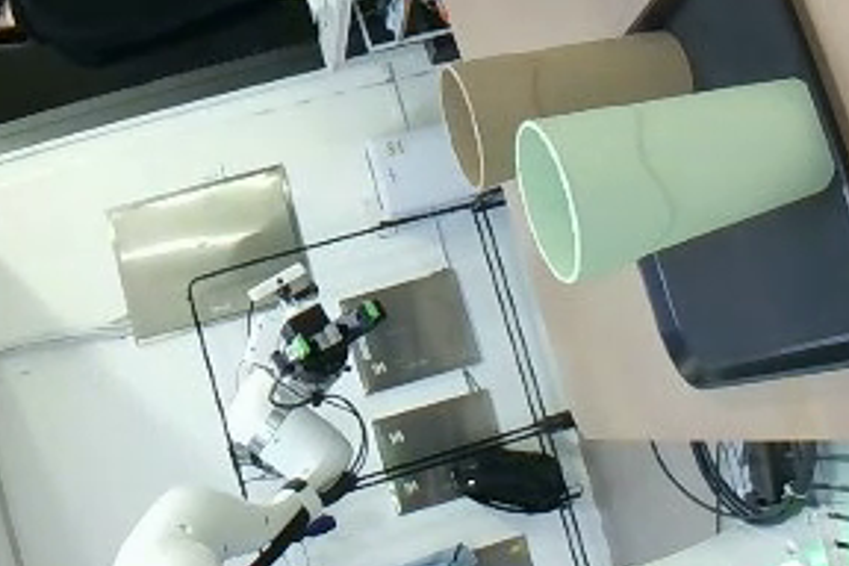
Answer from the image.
Prompt: What's the physical length of the mint cup at (623, 184)? Measure in centimeters. A rough figure will do. Write numbers in words.
Response: seventeen centimetres

Prompt: how wide is the mint cup at (623, 184), more than 3 centimetres? True or false?
Response: true

Prompt: Estimate how far from the lens the tan cup at (493, 95) is. Measure in centimeters. A rough figure will do. Write numbers in words.
Response: sixty-five centimetres

